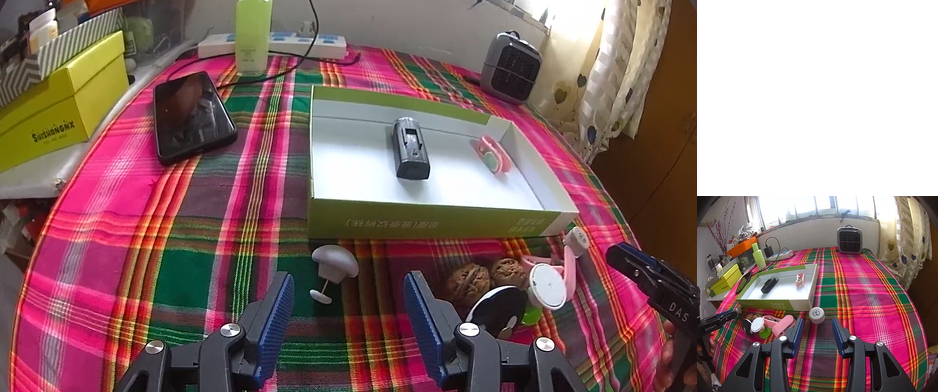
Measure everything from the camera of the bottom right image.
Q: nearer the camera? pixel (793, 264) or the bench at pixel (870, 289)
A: the bench at pixel (870, 289)
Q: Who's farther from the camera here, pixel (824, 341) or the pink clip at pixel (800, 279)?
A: the pink clip at pixel (800, 279)
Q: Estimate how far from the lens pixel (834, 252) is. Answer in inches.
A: 16.9 inches
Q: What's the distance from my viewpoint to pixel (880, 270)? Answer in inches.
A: 10.4 inches
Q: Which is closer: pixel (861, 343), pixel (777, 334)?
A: pixel (861, 343)
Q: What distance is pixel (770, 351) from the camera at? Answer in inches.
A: 2.5 inches
